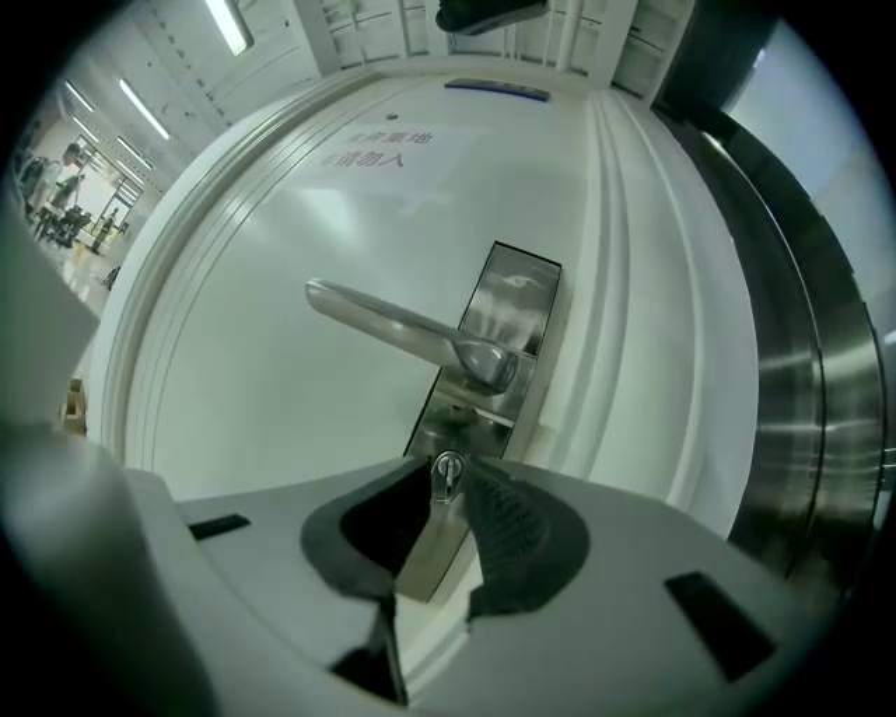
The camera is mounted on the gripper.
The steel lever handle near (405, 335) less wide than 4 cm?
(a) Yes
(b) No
a
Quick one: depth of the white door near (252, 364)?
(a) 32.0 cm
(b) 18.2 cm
b
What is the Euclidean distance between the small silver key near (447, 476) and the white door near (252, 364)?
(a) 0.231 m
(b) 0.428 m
a
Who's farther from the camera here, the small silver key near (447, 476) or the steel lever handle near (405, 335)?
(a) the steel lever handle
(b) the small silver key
b
